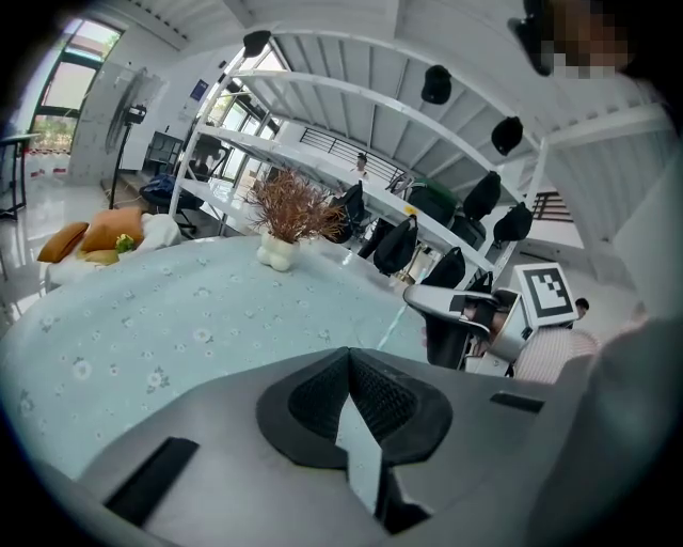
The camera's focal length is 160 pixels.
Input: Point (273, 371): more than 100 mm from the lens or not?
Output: no
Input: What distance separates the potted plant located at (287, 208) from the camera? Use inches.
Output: 12.6 in
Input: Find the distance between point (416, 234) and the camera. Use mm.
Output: 631 mm
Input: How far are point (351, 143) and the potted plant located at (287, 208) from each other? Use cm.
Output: 113.8 cm
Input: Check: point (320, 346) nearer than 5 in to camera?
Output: no
